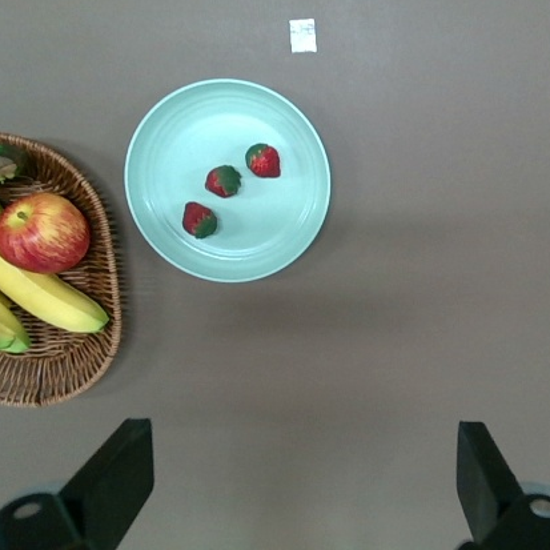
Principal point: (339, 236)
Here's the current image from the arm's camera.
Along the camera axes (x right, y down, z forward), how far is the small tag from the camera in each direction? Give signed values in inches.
[-1.4, -7.8, 19.5]
